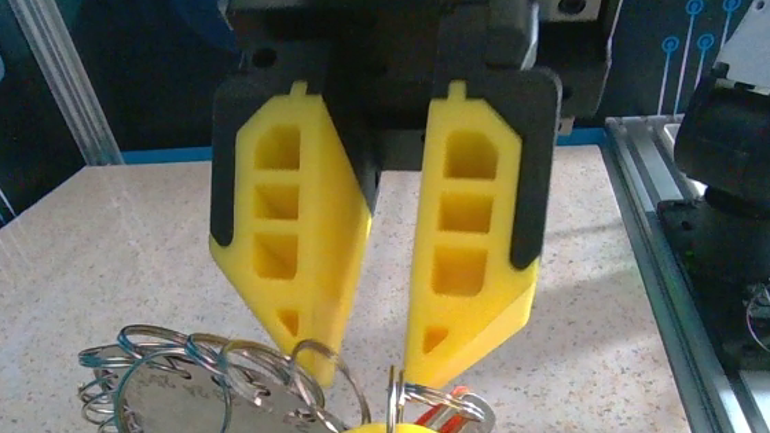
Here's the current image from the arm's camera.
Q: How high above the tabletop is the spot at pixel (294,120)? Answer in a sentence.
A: Relative to the tabletop, the height of the spot at pixel (294,120) is 24.0 cm.
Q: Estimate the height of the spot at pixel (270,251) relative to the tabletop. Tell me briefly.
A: The spot at pixel (270,251) is 21.5 cm above the tabletop.
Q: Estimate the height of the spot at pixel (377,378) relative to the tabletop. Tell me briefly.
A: The spot at pixel (377,378) is 0.0 cm above the tabletop.
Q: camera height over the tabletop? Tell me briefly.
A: The lens's height over the tabletop is 28.0 cm.
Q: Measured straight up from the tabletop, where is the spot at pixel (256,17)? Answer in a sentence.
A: Measured up from the tabletop, the spot at pixel (256,17) is at 25.8 cm.
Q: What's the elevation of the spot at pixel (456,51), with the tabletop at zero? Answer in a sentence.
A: Relative to the tabletop, the height of the spot at pixel (456,51) is 25.0 cm.
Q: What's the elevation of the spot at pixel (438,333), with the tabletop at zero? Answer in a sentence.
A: Relative to the tabletop, the height of the spot at pixel (438,333) is 20.3 cm.
